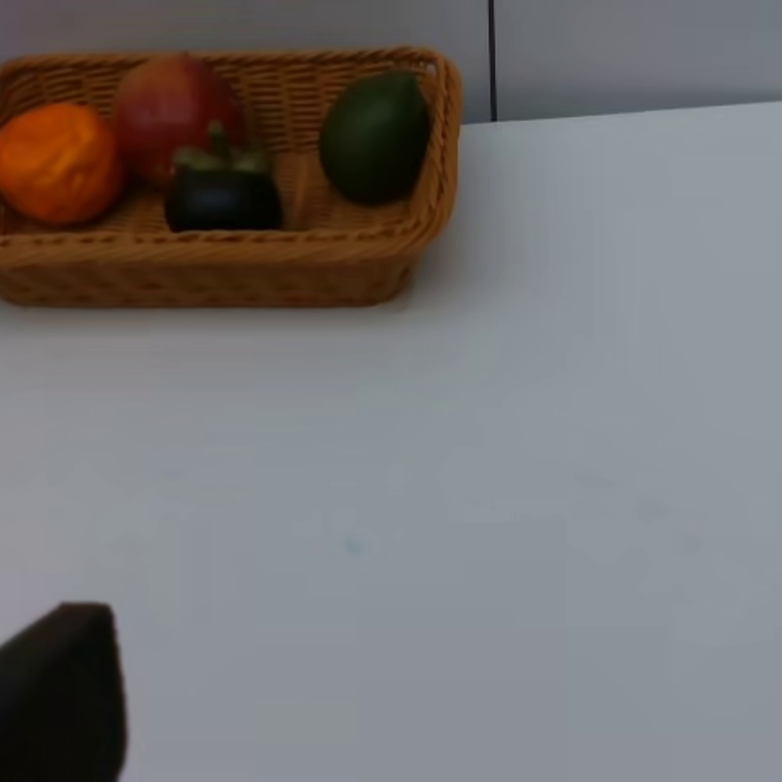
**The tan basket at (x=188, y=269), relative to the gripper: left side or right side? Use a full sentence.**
To reach the tan basket at (x=188, y=269), the hand has to go left.

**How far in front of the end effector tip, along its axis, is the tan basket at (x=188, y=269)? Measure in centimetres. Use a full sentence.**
The approach depth from the fingertips to the tan basket at (x=188, y=269) is about 40.9 centimetres.

